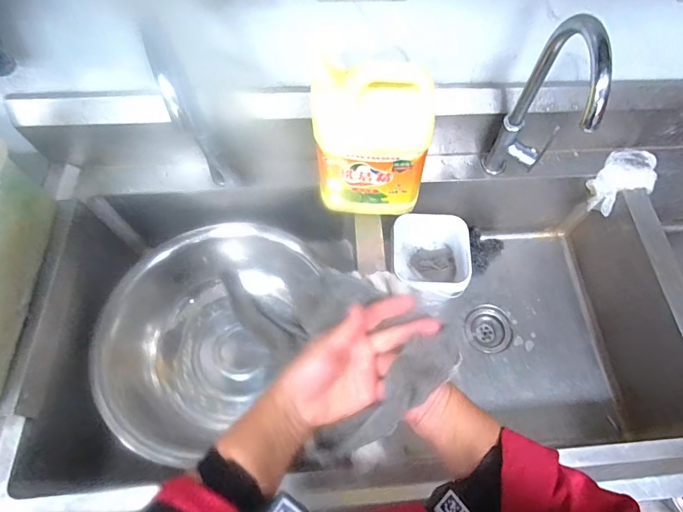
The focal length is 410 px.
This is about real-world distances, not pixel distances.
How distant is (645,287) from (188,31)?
3.084 feet

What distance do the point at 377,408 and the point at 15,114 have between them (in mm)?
838

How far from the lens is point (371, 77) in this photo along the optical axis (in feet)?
1.931

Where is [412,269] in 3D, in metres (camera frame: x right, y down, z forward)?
(0.177, 0.032, 0.996)

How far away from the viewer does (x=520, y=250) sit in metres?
1.049

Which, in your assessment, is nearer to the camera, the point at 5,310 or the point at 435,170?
the point at 5,310

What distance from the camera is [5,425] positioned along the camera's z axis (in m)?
0.669

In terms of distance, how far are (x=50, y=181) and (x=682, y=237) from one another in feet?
5.069

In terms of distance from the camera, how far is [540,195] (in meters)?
0.965

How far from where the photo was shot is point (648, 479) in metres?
0.580

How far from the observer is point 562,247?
3.398 feet

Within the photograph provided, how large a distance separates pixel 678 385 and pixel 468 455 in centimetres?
59.6

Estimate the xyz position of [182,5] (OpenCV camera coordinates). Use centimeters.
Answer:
(-22.9, -36.4, 62.1)

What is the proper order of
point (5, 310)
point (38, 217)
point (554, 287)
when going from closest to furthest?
1. point (5, 310)
2. point (38, 217)
3. point (554, 287)

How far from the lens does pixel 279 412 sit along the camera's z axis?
0.384 meters

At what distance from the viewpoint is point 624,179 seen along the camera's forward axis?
2.714 feet

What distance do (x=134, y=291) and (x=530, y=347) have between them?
87.1 cm

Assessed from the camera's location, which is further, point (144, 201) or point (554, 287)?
point (554, 287)

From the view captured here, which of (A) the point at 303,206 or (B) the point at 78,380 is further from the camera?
(A) the point at 303,206

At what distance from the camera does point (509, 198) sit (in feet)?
3.193

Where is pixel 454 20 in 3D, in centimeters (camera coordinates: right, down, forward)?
(19.2, -39.7, 67.7)

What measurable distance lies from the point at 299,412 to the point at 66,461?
52.1 centimetres

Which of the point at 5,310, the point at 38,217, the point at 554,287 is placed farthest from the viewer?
the point at 554,287
